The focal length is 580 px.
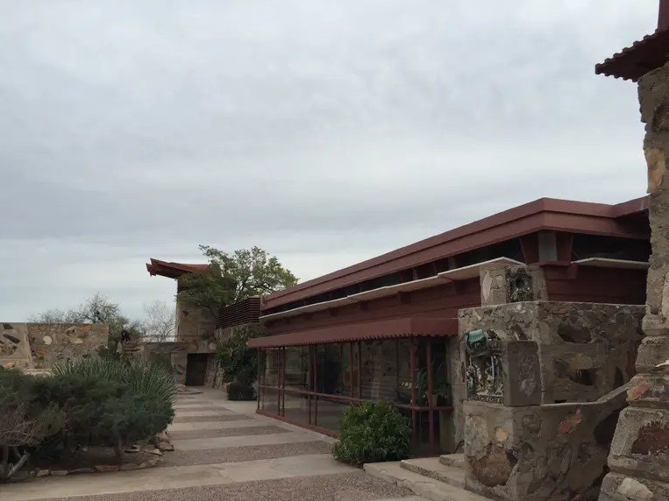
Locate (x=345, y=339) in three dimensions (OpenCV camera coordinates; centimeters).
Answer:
(20, 169, 1096)

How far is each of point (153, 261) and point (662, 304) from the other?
106 ft

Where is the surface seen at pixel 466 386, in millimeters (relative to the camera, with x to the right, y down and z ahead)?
(1630, 1690, 7143)

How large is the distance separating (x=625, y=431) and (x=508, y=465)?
195cm

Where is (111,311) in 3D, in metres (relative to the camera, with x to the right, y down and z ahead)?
(-21.72, 5.95, 56.35)

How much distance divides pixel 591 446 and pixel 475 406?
1.34m

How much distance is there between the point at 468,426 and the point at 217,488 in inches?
133

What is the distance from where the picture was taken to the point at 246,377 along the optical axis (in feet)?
74.1

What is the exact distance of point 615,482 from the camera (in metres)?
4.47

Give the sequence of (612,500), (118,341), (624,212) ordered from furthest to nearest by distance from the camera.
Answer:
(118,341), (624,212), (612,500)

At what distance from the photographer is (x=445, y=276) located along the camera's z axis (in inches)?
403

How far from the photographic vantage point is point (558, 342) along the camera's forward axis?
670 centimetres

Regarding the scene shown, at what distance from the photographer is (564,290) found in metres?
8.69

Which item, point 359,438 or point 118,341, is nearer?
point 359,438

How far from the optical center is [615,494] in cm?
441

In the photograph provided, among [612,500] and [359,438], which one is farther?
[359,438]

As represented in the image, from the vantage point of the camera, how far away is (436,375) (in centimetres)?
999

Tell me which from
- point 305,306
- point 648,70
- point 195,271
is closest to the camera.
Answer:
point 648,70

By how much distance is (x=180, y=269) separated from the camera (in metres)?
34.1

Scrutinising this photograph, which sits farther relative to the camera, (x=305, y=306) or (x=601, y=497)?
(x=305, y=306)

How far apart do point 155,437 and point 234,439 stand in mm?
1796

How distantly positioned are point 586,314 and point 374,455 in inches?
153

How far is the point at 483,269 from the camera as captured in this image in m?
8.48
